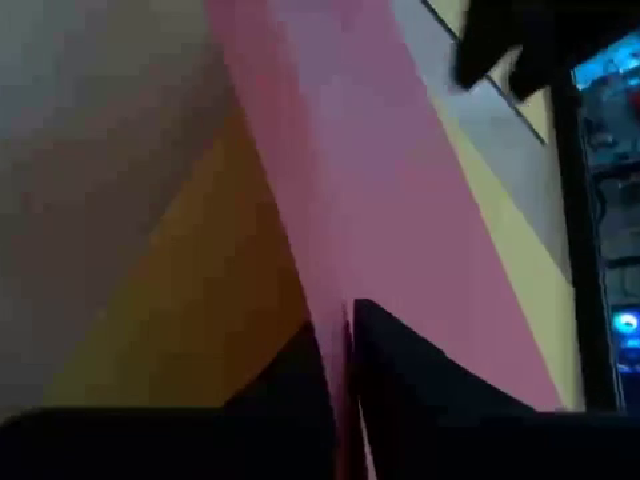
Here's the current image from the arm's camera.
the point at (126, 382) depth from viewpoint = 11.4 centimeters
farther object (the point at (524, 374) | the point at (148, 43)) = The point at (524, 374)
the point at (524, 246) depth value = 32.0 centimeters
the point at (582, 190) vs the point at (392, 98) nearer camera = The point at (392, 98)
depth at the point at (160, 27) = 14.1 centimeters
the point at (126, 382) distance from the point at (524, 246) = 28.9 centimeters
